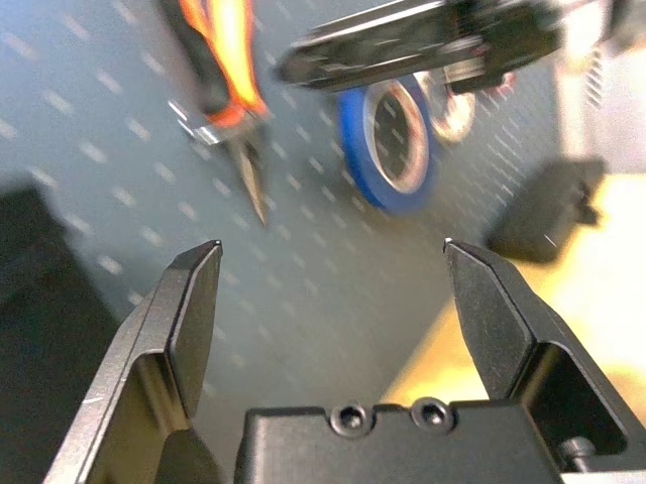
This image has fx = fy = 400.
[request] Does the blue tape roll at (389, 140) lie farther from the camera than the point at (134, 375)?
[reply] Yep
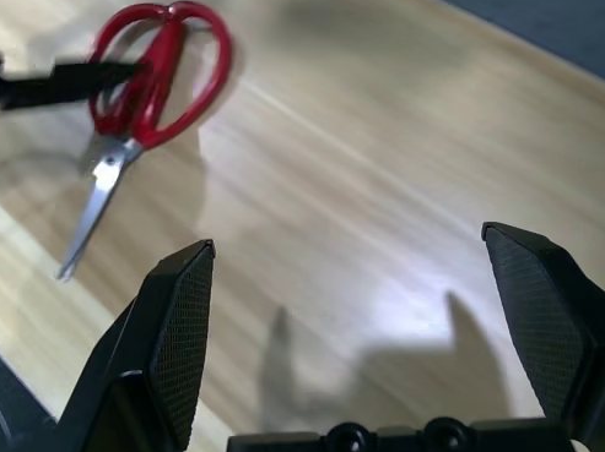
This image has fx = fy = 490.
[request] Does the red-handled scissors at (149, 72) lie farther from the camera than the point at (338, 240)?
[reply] Yep
